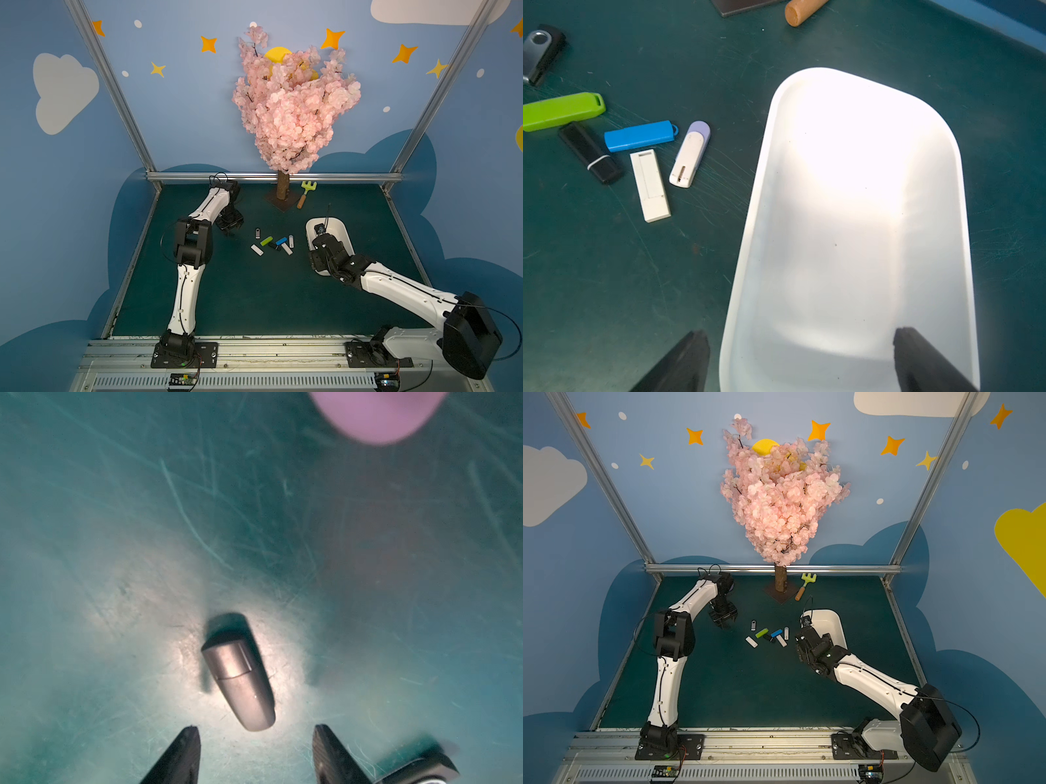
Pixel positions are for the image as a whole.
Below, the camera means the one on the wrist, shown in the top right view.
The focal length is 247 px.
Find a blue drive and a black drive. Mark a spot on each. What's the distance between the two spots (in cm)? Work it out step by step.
Blue drive: pixel (640, 136), depth ≈ 21.8 cm
Black drive: pixel (591, 152), depth ≈ 20.4 cm
Gap in the image plane ≈ 3.6 cm
Depth gap = 21.8 − 20.4 = 1.4 cm
Straight-line distance = √(gap in the image plane² + depth gap²) = √(3.6² + 1.4²) = 3.9 cm
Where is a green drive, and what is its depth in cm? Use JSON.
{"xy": [558, 110], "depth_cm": 20.6}
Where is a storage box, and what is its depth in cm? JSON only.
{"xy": [844, 247], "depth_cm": 23.9}
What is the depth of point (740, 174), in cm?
23.7
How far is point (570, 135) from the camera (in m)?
0.205
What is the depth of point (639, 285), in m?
0.191
